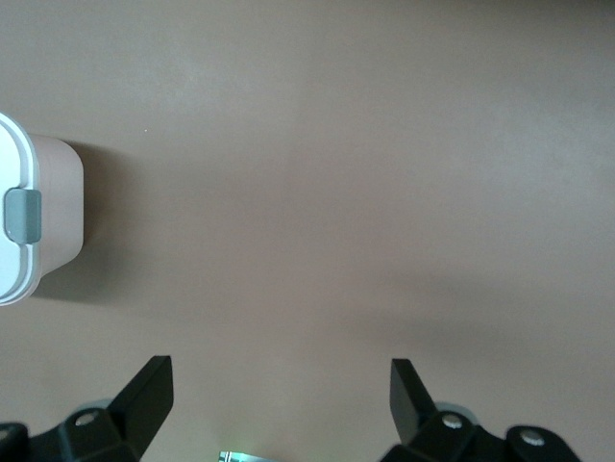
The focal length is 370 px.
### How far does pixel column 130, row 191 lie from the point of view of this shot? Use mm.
585

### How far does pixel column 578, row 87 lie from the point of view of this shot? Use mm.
539

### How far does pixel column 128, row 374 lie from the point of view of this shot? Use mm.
644

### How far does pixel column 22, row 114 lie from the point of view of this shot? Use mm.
566

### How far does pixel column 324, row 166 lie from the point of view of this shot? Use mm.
570

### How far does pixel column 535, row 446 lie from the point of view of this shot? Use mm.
94

